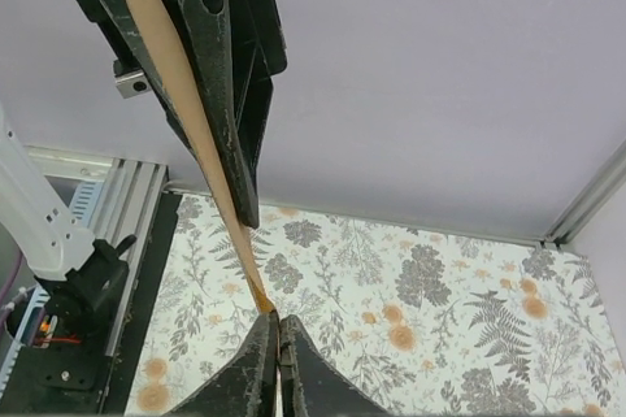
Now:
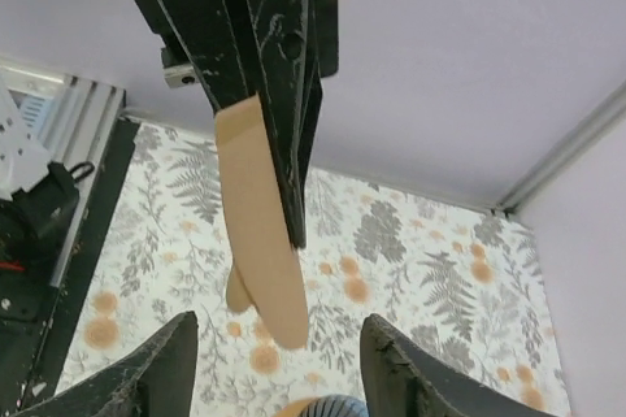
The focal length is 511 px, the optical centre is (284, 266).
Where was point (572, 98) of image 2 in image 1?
[607, 122]
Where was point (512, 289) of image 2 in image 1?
[570, 322]
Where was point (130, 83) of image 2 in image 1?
[171, 159]
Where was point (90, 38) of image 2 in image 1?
[132, 124]
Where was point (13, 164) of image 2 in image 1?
[63, 248]
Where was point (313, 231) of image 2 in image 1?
[354, 281]
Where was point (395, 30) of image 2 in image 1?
[413, 81]
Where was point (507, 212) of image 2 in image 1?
[558, 242]
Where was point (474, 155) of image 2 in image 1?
[514, 189]
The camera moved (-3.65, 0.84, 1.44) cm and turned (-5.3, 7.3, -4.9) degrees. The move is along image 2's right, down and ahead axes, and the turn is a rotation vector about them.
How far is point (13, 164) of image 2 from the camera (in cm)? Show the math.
In image 1: (63, 248)
Lens distortion: small
Corrected for the turn = (63, 248) rotated by (5.3, -7.3, 4.9) degrees = (-17, 174)
Disparity in x = -17 − 13 = -30 px
Pixels from centre = -17 − 284 = -301 px
Depth = (focal length × move right − pixels from centre × move ahead) / disparity = (511 × (-3.65) − (-301) × 1.44) / (-30) = (-1865.15 − (-433.44)) / (-30) = -1431.71 / (-30) = 47.7 cm
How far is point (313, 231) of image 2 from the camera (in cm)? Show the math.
In image 1: (354, 281)
Lens distortion: small
Corrected for the turn = (354, 281) rotated by (5.3, -7.3, 4.9) degrees = (289, 237)
Disparity in x = 289 − 313 = -24 px
Pixels from centre = 289 − 284 = 5 px
Depth = (focal length × move right − pixels from centre × move ahead) / disparity = (511 × (-3.65) − 5 × 1.44) / (-24) = (-1865.15 − 7.2) / (-24) = -1872.35 / (-24) = 78.0 cm
